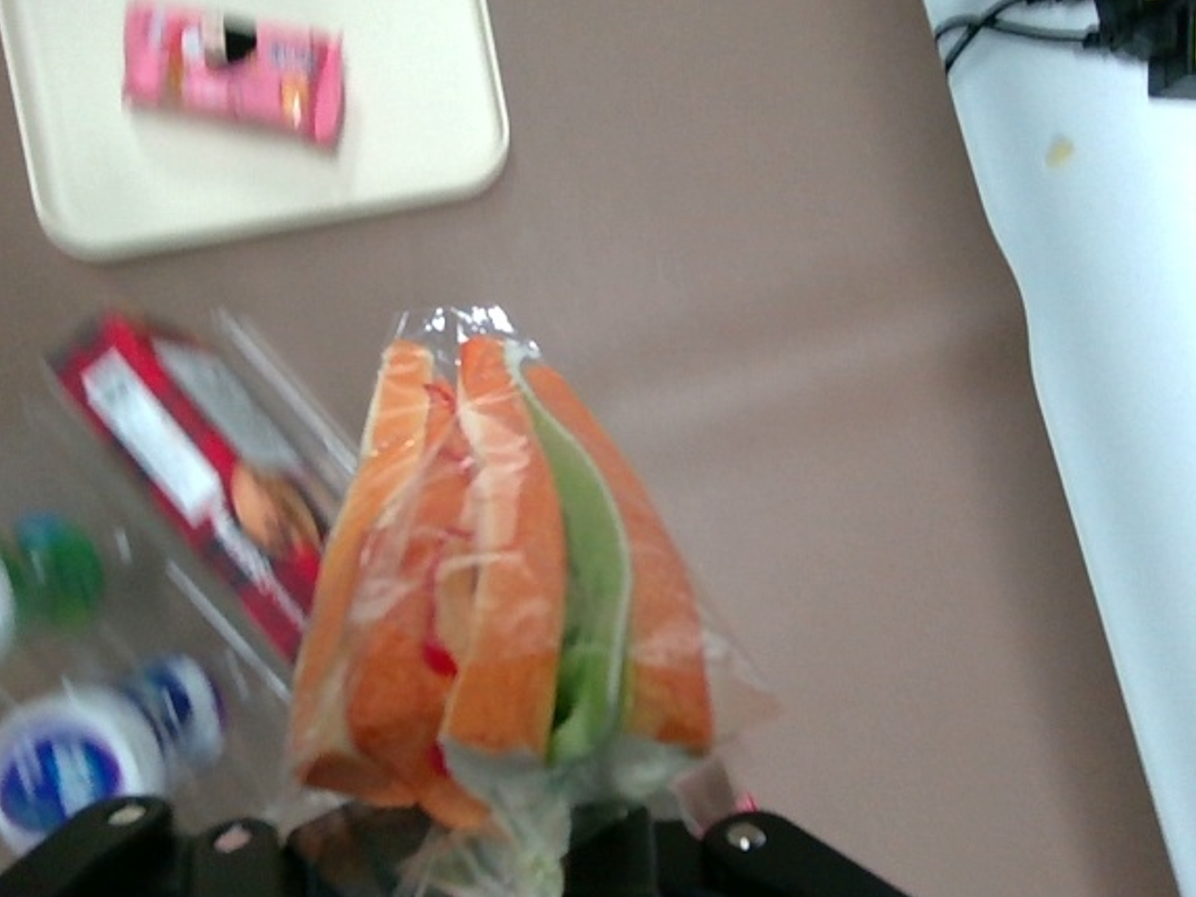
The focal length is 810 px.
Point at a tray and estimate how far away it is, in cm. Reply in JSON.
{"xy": [424, 147], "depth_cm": 45.9}
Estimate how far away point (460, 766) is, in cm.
9.9
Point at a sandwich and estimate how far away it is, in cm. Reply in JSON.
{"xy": [504, 591], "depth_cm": 10.2}
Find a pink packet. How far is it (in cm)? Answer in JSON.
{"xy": [232, 67], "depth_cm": 42.1}
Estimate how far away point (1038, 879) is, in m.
0.479
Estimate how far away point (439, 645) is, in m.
0.101
